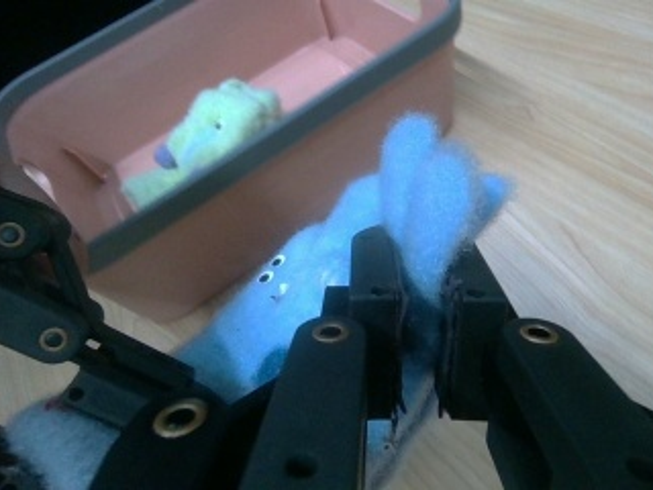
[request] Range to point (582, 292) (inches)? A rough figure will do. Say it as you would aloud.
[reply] eight inches
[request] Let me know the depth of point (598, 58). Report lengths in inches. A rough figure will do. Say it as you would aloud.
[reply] twelve inches
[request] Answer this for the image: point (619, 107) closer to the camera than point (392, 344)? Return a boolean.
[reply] false
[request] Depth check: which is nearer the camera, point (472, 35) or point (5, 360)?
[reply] point (5, 360)
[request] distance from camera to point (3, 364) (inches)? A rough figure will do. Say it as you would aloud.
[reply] twelve inches
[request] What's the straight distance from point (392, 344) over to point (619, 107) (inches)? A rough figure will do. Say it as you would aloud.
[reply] eleven inches
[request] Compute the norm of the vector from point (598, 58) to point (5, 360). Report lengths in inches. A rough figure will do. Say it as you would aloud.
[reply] eighteen inches
